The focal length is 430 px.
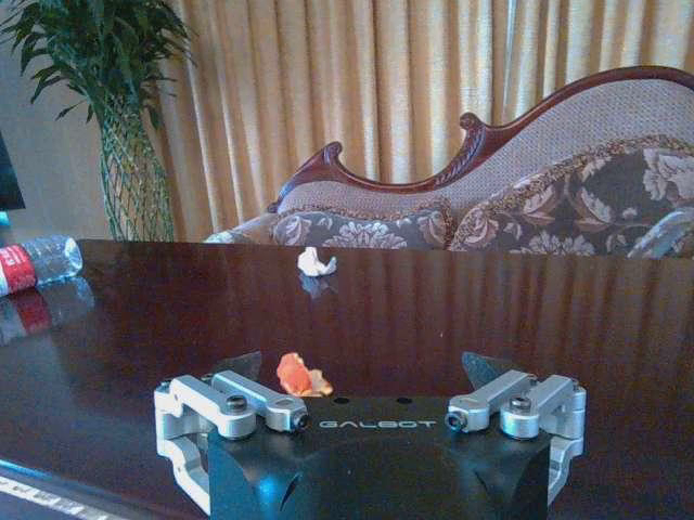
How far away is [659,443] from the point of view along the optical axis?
0.24 m

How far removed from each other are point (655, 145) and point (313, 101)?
1620 millimetres

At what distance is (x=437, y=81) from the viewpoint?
2069 mm

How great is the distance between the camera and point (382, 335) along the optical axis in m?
0.38

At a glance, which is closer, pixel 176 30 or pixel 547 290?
pixel 547 290

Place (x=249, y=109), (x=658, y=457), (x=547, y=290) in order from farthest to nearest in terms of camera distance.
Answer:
(x=249, y=109), (x=547, y=290), (x=658, y=457)

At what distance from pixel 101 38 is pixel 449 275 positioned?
6.416 feet

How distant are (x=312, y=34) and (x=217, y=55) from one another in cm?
59.3

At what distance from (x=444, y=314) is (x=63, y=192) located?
284.7 centimetres

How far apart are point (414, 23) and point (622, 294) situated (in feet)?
6.54

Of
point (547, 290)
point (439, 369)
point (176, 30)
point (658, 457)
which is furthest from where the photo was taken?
point (176, 30)

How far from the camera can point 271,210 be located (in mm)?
1969

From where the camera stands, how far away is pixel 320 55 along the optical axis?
221.8 centimetres

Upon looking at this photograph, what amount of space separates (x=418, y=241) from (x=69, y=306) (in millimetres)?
1188

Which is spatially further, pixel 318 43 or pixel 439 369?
pixel 318 43

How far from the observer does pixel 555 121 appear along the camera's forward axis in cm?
148.5

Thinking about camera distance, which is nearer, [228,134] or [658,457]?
[658,457]

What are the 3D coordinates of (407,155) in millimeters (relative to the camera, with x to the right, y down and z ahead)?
(340, -565, 2227)

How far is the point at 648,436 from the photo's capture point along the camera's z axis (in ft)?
0.80

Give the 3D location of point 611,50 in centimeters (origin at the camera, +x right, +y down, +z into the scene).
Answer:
(117.3, -93.0, 183.6)

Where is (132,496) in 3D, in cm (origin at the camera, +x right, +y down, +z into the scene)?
(-11.9, 13.4, 24.0)

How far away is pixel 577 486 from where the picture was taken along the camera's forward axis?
0.22m

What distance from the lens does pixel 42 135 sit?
7.974ft
